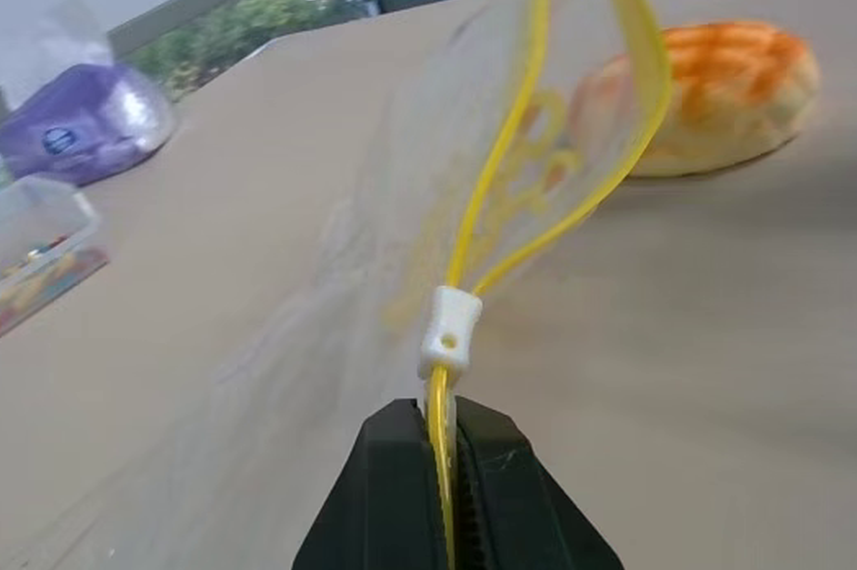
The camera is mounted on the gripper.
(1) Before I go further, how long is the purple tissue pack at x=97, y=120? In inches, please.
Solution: ~5.2 in.
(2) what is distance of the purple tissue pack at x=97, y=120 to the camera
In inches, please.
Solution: ~20.0 in.
